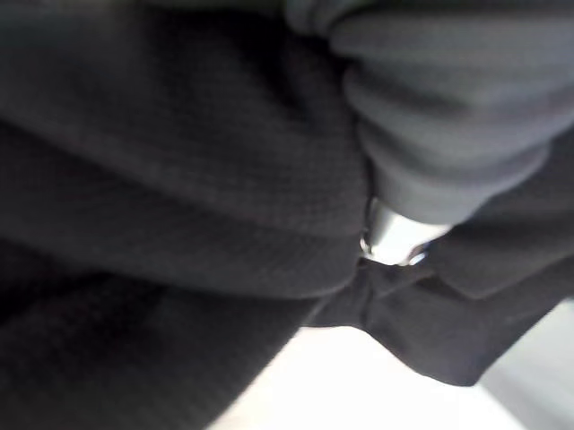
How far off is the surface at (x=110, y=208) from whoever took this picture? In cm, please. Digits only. 5.5
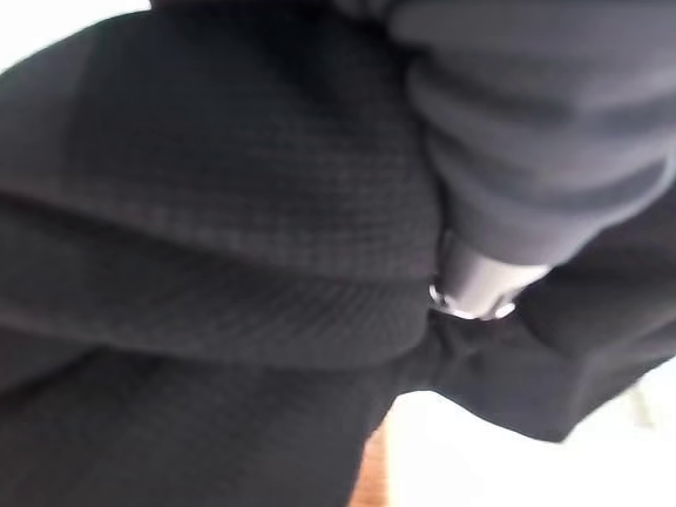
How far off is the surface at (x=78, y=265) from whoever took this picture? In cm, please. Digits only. 5.6
